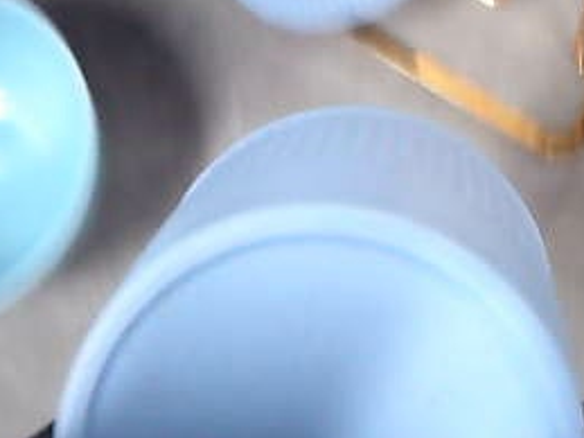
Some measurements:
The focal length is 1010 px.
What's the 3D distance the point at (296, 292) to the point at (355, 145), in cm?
~2.7 cm

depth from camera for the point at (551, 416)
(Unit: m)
~0.097 m

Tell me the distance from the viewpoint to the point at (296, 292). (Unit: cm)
~9.8 cm

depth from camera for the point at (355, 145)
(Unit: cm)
~11.9 cm

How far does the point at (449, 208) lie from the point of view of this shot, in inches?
~4.1 in

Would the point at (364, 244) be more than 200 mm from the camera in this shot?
No

